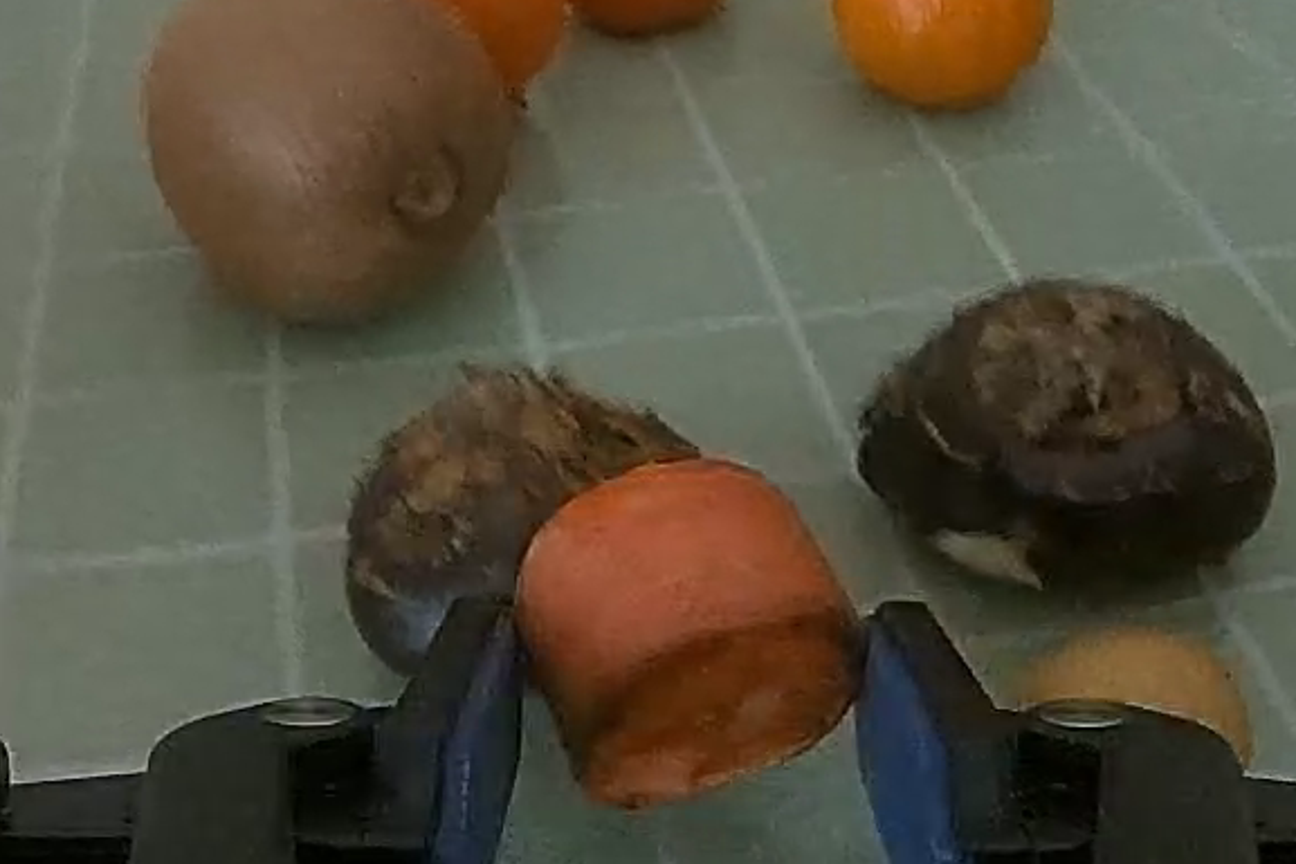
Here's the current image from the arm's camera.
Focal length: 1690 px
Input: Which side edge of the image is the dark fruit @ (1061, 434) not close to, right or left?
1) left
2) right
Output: 1
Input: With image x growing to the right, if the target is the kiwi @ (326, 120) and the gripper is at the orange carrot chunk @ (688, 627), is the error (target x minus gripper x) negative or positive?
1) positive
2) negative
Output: 2
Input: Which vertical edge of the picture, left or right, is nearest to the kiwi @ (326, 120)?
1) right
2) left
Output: 2
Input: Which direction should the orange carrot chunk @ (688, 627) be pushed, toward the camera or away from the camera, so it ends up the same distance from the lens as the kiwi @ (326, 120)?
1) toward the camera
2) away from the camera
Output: 2
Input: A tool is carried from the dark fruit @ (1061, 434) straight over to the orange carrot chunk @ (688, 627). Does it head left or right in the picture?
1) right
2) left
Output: 2
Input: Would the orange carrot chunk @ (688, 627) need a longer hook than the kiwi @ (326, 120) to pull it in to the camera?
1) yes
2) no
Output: 2
